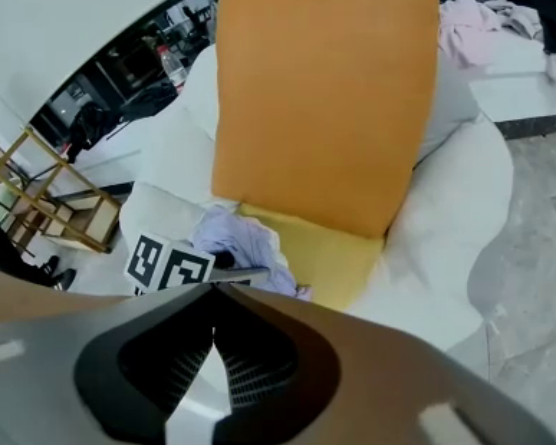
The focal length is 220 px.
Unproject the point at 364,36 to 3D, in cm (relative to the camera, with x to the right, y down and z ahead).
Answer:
(13.5, -24.2, 23.7)

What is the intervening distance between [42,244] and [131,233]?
1.709m

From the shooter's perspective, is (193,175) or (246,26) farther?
(193,175)

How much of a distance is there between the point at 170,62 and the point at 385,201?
723 mm

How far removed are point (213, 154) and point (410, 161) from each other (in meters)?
0.422

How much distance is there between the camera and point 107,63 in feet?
2.390

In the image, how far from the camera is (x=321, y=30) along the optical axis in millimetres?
240

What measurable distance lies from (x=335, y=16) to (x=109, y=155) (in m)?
1.119

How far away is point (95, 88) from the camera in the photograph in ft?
2.342

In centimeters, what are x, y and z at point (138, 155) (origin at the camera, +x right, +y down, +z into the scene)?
(-64.2, -30.4, 84.1)

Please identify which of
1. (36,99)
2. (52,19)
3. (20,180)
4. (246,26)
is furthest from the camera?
(20,180)

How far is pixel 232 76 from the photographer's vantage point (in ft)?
0.970

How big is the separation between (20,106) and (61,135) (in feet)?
1.489

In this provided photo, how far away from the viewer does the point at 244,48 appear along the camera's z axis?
265 mm

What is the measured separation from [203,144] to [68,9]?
2.885 ft

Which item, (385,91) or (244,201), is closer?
(385,91)

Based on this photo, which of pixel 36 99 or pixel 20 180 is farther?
pixel 20 180

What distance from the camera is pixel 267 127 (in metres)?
0.337

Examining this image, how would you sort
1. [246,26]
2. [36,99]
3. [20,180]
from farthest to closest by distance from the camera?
[20,180], [36,99], [246,26]

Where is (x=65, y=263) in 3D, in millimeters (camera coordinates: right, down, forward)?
(-1347, 339, 1001)

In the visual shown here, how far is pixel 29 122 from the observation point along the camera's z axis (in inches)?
31.94

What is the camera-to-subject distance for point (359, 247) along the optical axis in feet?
1.430

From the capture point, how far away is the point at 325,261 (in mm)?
438
